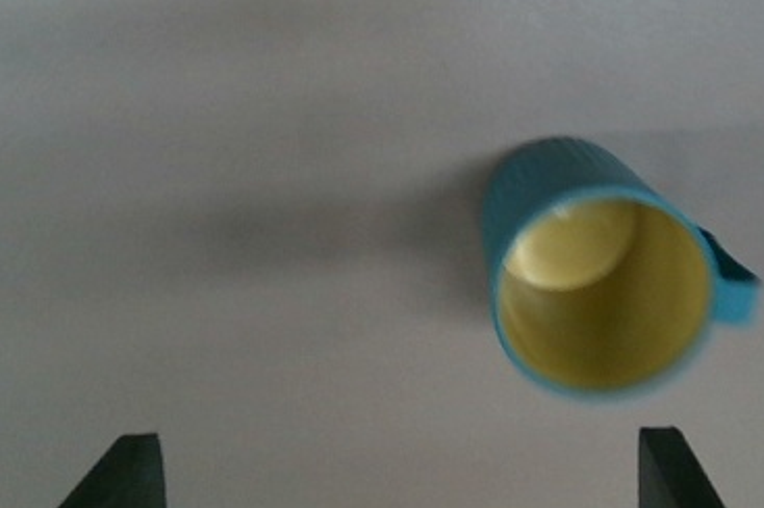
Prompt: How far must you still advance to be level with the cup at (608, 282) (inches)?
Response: 8.1 inches

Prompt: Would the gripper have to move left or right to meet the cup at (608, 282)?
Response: right

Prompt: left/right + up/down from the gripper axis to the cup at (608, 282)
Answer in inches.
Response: right 3.3 inches and down 1.0 inches

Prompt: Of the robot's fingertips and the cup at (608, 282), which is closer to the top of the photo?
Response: the cup at (608, 282)

